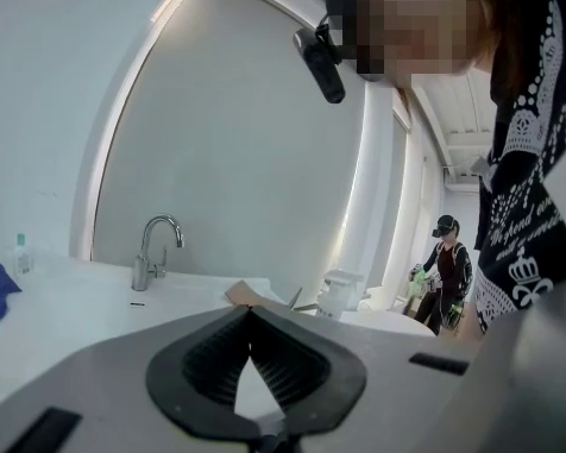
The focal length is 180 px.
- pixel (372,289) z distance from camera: 2.105 meters.
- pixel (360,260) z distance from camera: 1.343 meters.
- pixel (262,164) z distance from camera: 0.890 meters.
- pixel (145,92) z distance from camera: 0.499 meters.
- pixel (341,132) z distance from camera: 1.238 meters.
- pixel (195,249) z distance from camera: 0.751 meters.
